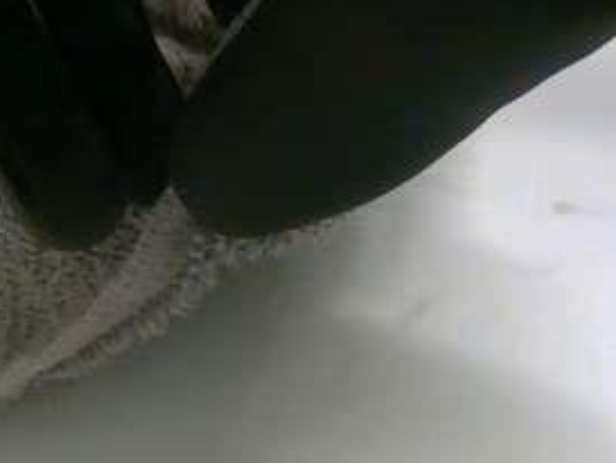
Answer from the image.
The point at x=535, y=175 has a depth from the camera of 17 cm.
From the lens, the point at x=495, y=333 is about 16 cm away.
The point at x=468, y=287 is at a depth of 16 cm.
The distance from the camera to the point at x=562, y=141 comes out to 17 cm.
